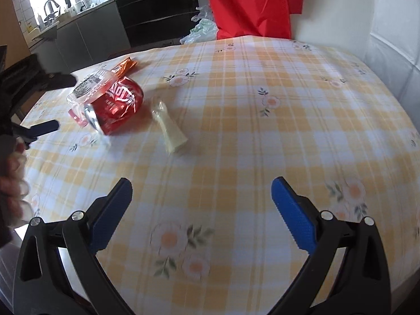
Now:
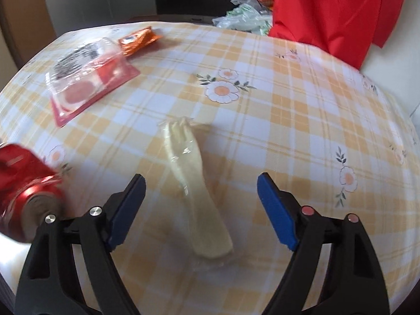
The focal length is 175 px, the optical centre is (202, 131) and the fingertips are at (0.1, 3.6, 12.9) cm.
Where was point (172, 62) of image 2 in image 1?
[148, 74]
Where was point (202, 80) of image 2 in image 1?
[166, 79]
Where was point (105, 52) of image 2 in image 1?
[104, 77]
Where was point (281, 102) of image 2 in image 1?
[216, 76]
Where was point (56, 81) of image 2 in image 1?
[77, 99]
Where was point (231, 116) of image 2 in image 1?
[184, 90]
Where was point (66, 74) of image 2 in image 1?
[82, 94]
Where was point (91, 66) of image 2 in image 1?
[98, 87]
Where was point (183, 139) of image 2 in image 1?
[157, 104]
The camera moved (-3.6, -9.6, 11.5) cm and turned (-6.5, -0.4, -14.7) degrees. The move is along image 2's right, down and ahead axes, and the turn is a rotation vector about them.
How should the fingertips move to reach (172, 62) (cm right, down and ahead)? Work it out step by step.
Match in image 1: (148, 74)
Lens distortion: too large to triangulate
Depth by eye ≈ 23.9 cm
Right of the camera ≈ -4.4 cm
Down from the camera ≈ -10.1 cm
From the fingertips = (right, down, depth) - fingertips = (-4.4, -10.1, 23.9) - (0.1, 3.6, 12.9) = (-4.5, -13.7, 11.0) cm
Between the fingers? no
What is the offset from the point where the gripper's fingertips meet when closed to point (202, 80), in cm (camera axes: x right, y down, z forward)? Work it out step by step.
Match in image 1: (166, 79)
Lens distortion: too large to triangulate
Depth by eye ≈ 21.3 cm
Right of the camera ≈ -0.1 cm
Down from the camera ≈ -6.4 cm
From the fingertips = (right, down, depth) - fingertips = (-0.1, -6.4, 21.3) - (0.1, 3.6, 12.9) = (-0.2, -10.0, 8.4) cm
Between the fingers? no
